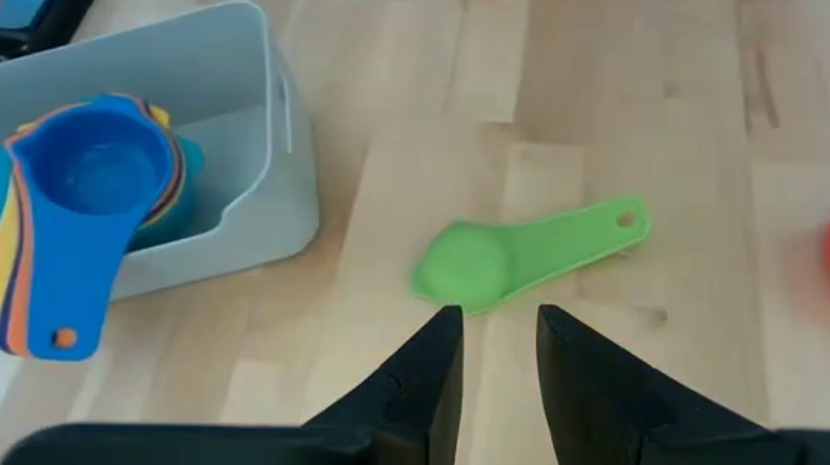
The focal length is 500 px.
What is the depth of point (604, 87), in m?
0.325
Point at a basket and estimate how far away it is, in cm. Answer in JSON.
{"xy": [291, 187], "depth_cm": 26.3}
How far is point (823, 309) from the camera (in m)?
0.252
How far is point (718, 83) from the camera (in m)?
0.314
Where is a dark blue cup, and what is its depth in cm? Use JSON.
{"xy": [88, 179], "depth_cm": 27.2}
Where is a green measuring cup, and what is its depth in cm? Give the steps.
Pixel: (522, 256)
Endpoints: (411, 275), (642, 241)
Apparent size = sqrt((642 - 411)^2 + (275 - 241)^2) = 233 px
Actual size: about 13.0 cm
Distance from the camera = focal length * actual size / apparent size = 500 * 13.0 / 233 = 27.9 cm
